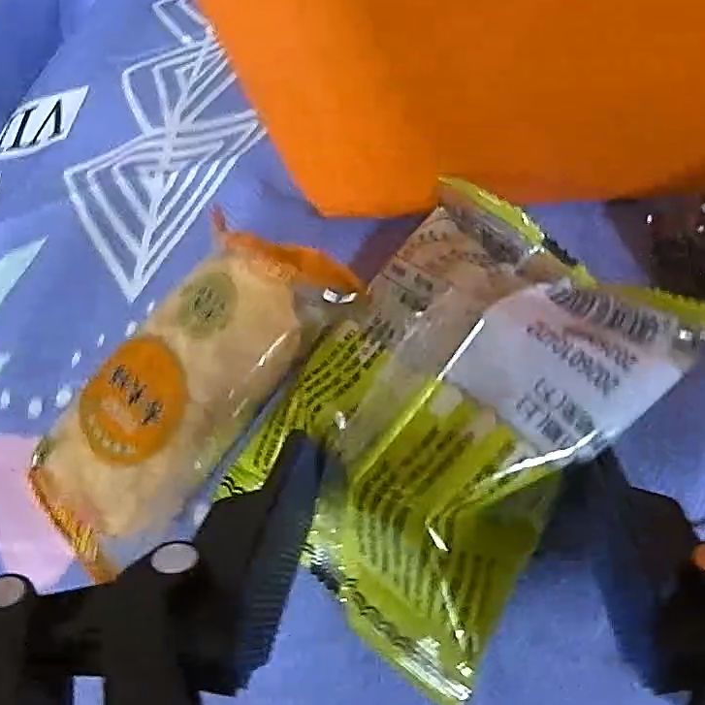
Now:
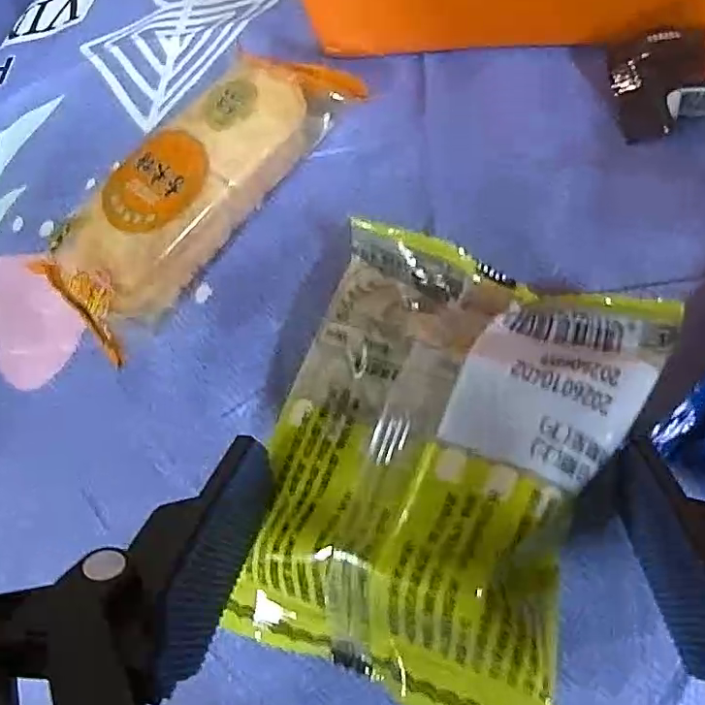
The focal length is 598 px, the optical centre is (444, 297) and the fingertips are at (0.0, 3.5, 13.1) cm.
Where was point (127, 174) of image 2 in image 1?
[102, 388]
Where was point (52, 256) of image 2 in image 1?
[37, 466]
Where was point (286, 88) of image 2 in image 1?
[268, 289]
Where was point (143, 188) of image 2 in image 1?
[120, 410]
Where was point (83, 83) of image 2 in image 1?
[66, 225]
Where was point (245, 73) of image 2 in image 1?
[222, 263]
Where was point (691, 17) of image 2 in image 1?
out of view
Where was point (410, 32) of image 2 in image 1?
[413, 192]
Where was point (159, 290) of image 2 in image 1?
[148, 526]
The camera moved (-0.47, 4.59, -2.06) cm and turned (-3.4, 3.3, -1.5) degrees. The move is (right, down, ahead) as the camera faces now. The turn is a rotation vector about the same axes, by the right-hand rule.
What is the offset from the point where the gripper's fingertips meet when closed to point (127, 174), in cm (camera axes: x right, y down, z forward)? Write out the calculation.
Match in image 1: (102, 388)
Lens distortion: too large to triangulate
Depth by eye ≈ 14.4 cm
Right of the camera ≈ -8.6 cm
Down from the camera ≈ -3.4 cm
Offset = (right, down, depth) − fingertips = (-8.6, -3.4, 14.4) − (0.0, 3.5, 13.1) = (-8.6, -6.9, 1.3) cm
Would the fingertips close on that exact spot? no
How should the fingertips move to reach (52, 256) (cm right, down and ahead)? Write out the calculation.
Match in image 1: (37, 466)
Lens distortion: too large to triangulate
Depth by eye ≈ 13.8 cm
Right of the camera ≈ -10.7 cm
Down from the camera ≈ -1.1 cm
Offset = (right, down, depth) − fingertips = (-10.7, -1.1, 13.8) − (0.0, 3.5, 13.1) = (-10.7, -4.6, 0.7) cm
Would the fingertips close on that exact spot? no
